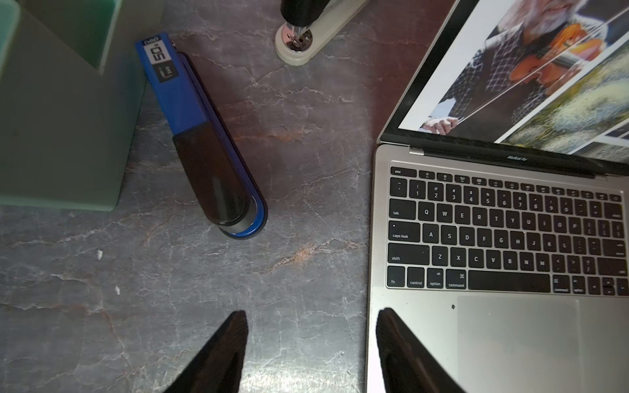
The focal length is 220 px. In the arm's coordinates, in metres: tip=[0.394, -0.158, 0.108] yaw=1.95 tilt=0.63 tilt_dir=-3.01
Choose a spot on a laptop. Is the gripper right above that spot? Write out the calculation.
Laptop: at (499, 255)
Spot straight below the gripper: (293, 274)
Error right in the image ≈ 0.198 m
Error up in the image ≈ 0.010 m
Image right, in the arm's axes = (cos(yaw), sin(yaw)) = (cos(1.95), sin(1.95)) = (-0.370, 0.929)
Image up, in the arm's axes = (-sin(yaw), cos(yaw)) = (-0.929, -0.370)
Move = error right × image right + error up × image up = 0.198 × (-0.370, 0.929) + 0.010 × (-0.929, -0.370) = (-0.083, 0.180) m
Goal = tip + move = (0.394, -0.158) + (-0.083, 0.180) = (0.311, 0.022) m
Length of the move = √((-0.083)² + 0.180²) = 0.198 m
Lined up (within 0.02 m)? 0.198 ≥ 0.02, so no
